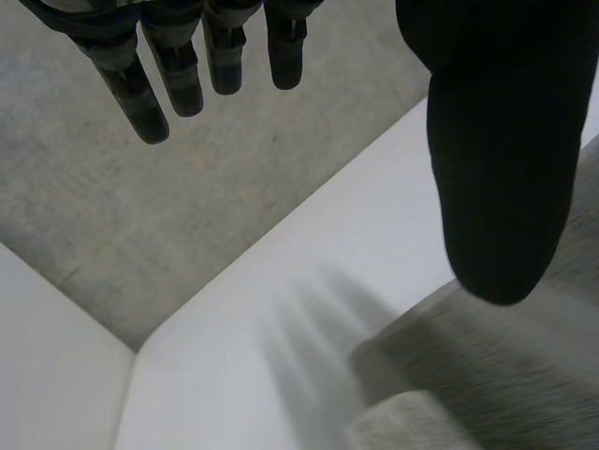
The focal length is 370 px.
Say the depth of the spot at [27, 110].
A. 26 in B. 39 in C. 57 in D. 18 in
D

Say the depth of the spot at [317, 99].
A. 116 in B. 66 in C. 38 in D. 21 in
D

Say the depth of the spot at [382, 145].
A. 21 in B. 13 in
A

Say the depth of the spot at [118, 162].
A. 35 in B. 19 in
B

Say the depth of the spot at [17, 408].
A. 6 in B. 12 in C. 3 in
B

Say the depth of the spot at [82, 244].
A. 33 in B. 55 in C. 12 in D. 19 in
D

What distance separates the spot at [132, 341] from the camera?
A. 8 in B. 21 in C. 13 in
B

